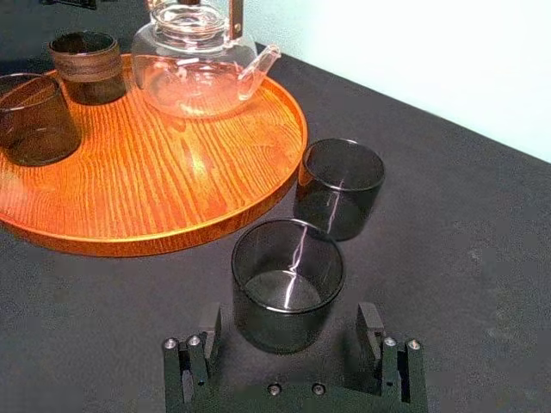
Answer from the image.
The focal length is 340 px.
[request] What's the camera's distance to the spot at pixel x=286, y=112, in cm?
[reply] 41.2 cm
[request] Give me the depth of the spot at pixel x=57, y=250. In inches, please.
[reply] 9.9 in
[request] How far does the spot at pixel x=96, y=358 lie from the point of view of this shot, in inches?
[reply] 8.0 in
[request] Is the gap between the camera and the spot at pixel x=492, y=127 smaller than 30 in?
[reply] Yes
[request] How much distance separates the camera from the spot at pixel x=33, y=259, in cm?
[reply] 24.6 cm
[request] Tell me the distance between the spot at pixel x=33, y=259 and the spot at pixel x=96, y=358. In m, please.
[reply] 0.099 m
